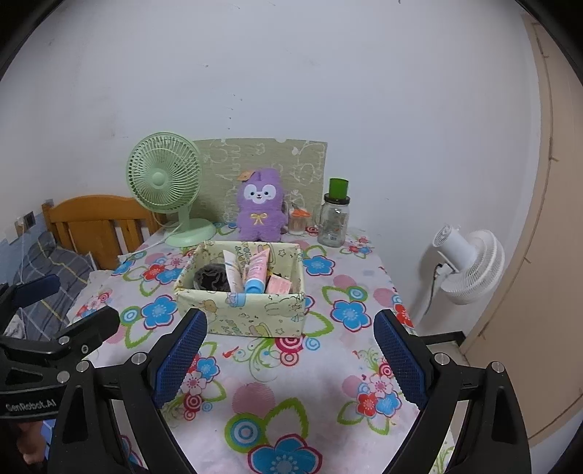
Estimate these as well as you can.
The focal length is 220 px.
Operator: Looking at this photo, is the purple plush toy at (259, 212) or the pink tube at (257, 271) farther from where the picture was taken?
Robot: The purple plush toy.
Operator: Based on this photo, what's the distance between pixel (138, 240) and pixel (173, 244)?
Robot: 12.8 in.
Operator: So how far is the pink tube at (257, 271) from the flowered table at (291, 386)?
Robot: 7.1 in.
Operator: What's the depth to the dark fuzzy scrunchie at (211, 278)?
Robot: 13.6 in.
Operator: What depth does the camera see the flowered table at (291, 386) at?
Robot: 10.8 in.
Operator: Compared to the pale green fabric box at (247, 309), how much farther from the lens is pixel (335, 329)?
Robot: 2.6 in.
Operator: Does pixel (130, 102) or pixel (226, 410) sit farther from the camera?
Robot: Pixel (130, 102).
